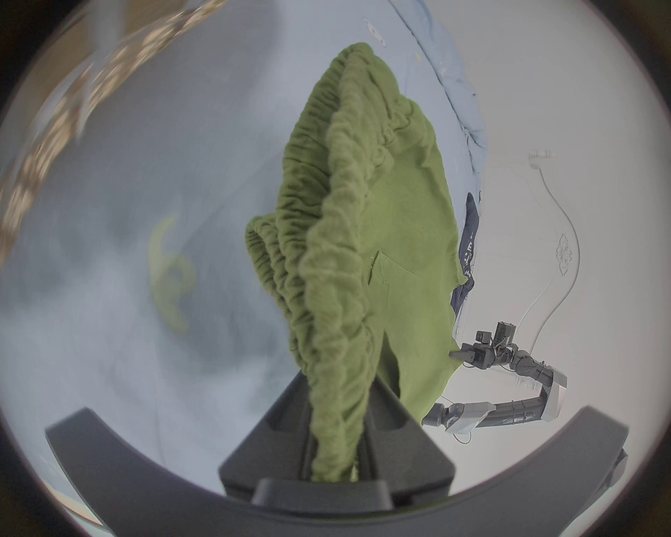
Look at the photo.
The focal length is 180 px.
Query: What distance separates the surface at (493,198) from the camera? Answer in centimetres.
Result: That's 86.6 centimetres.
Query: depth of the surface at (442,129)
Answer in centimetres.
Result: The surface at (442,129) sits about 32.0 centimetres away.
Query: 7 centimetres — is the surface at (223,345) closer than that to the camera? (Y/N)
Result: N.
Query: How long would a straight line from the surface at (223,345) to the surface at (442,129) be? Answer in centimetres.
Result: Looks like 54.2 centimetres.
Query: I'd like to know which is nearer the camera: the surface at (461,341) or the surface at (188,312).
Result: The surface at (188,312), by the look of it.
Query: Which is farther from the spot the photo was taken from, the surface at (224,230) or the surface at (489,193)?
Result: The farther one is the surface at (489,193).
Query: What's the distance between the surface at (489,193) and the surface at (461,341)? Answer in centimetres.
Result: 93.8 centimetres
